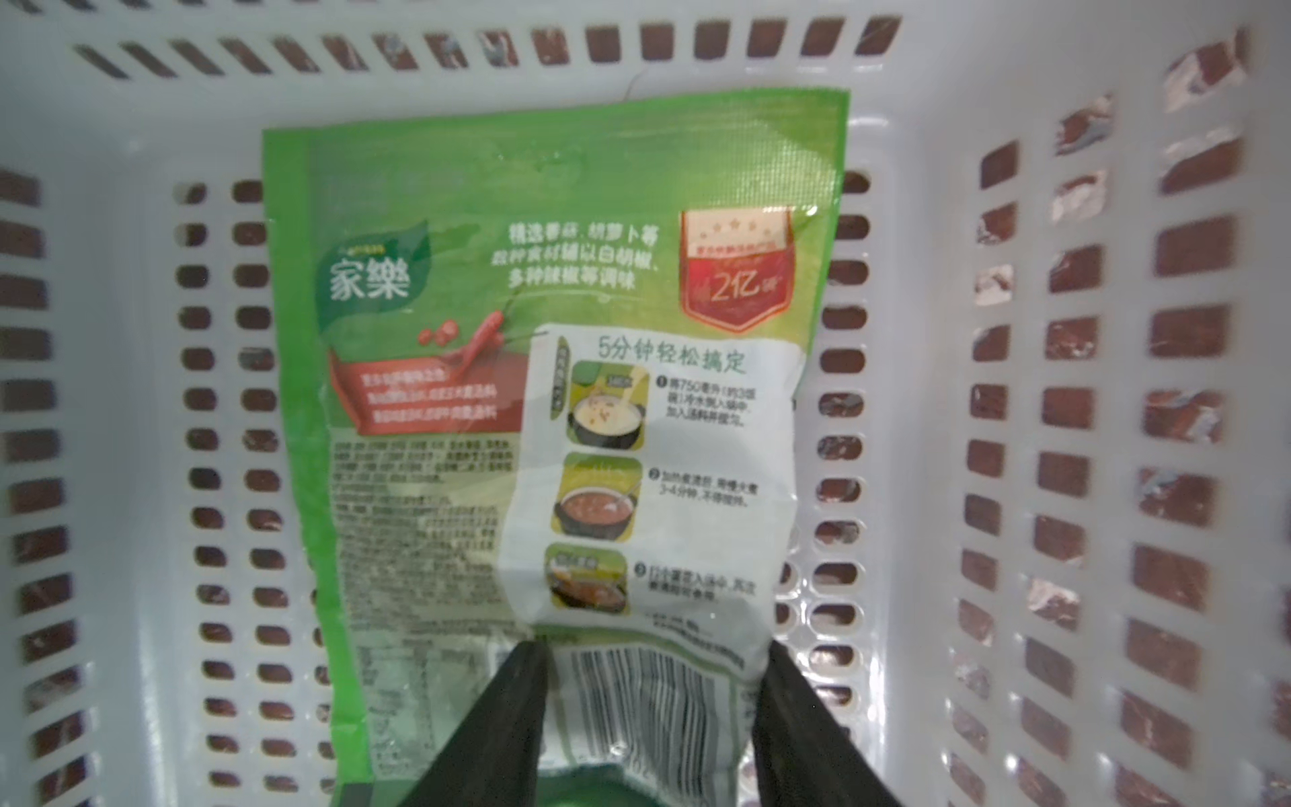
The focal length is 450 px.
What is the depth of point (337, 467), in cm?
10.2
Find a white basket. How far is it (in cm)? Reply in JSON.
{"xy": [136, 651], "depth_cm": 11.5}
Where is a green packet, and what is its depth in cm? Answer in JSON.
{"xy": [549, 284], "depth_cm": 9.4}
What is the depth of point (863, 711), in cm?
10.9
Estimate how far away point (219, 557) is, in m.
0.120
